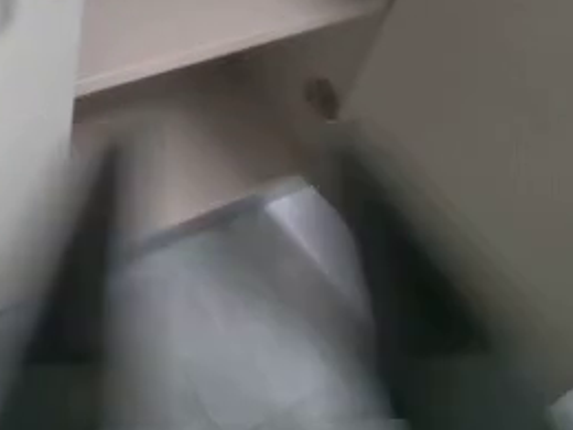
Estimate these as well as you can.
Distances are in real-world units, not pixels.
Q: dist the spot at pixel column 278, row 254 to the spot at pixel column 499, row 223? A rough figure will do.
A: roughly 36 centimetres
Q: the spot at pixel column 278, row 254 vs the spot at pixel column 179, row 426, which is further away
A: The spot at pixel column 278, row 254 is farther.
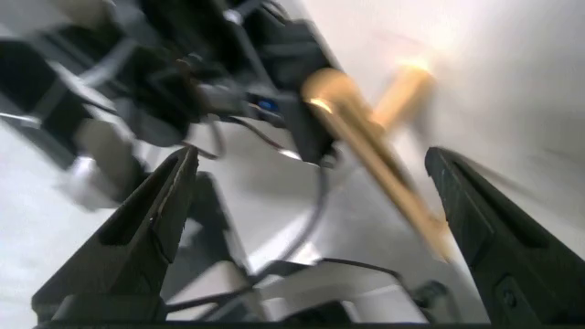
Q: dist the spot at pixel column 287, row 244 to the spot at pixel column 290, row 182? A rough figure will do.
A: roughly 21 centimetres
Q: the spot at pixel column 377, row 212 vs the spot at pixel column 288, row 218, which is further away
A: The spot at pixel column 288, row 218 is farther.
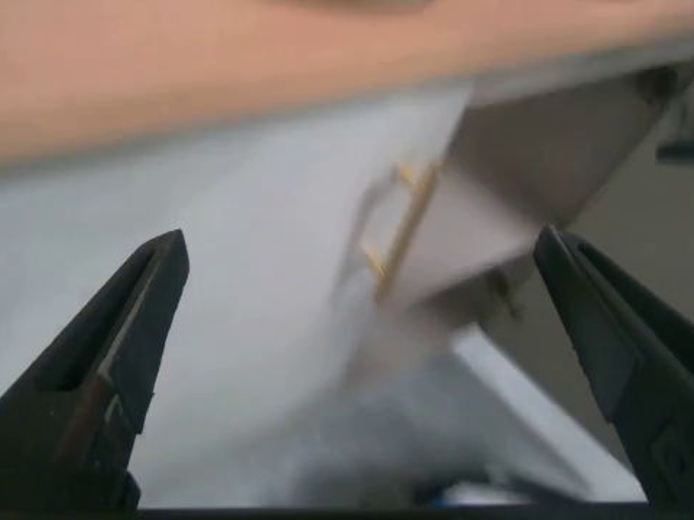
Q: dist the spot at pixel column 446, row 260 to the spot at pixel column 516, row 204? A rough figure will do.
A: roughly 20 centimetres
Q: the spot at pixel column 101, row 318 vs the spot at pixel column 446, row 260, which is further away
A: The spot at pixel column 446, row 260 is farther.
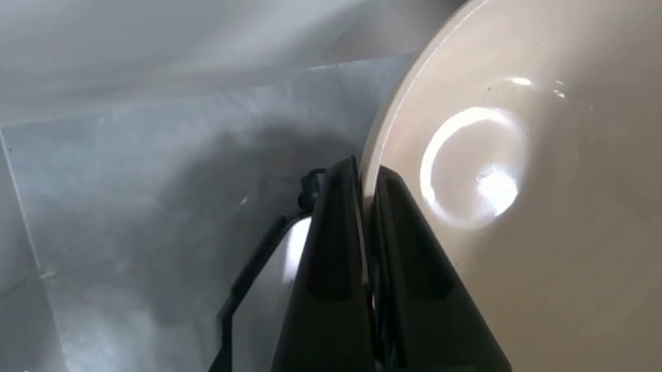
Q: dist the spot at pixel column 491, row 270 to the spot at pixel column 371, row 38? A rough figure will do.
A: roughly 53 centimetres
Q: the spot at pixel column 390, row 42 vs the spot at pixel column 612, row 102, which is further away
A: The spot at pixel column 390, row 42 is farther.
